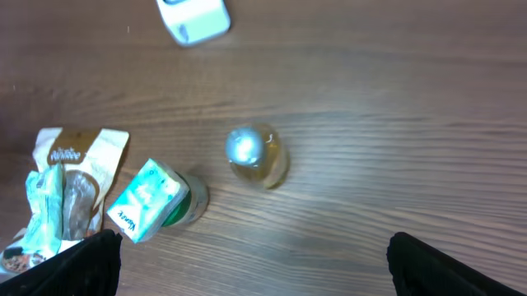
Q1. Is the teal packet located at (154,193) on the left or right of the gripper as seen in the photo?
a) right b) left
A1. b) left

Q2. How far is the tan snack pouch located at (86,150) from where the fingertips are?
a) 148 centimeters b) 39 centimeters c) 95 centimeters d) 61 centimeters
A2. b) 39 centimeters

Q3. Determine the axial distance between the fingertips and the teal packet located at (154,193).
a) 16 centimeters b) 40 centimeters c) 25 centimeters d) 63 centimeters
A3. a) 16 centimeters

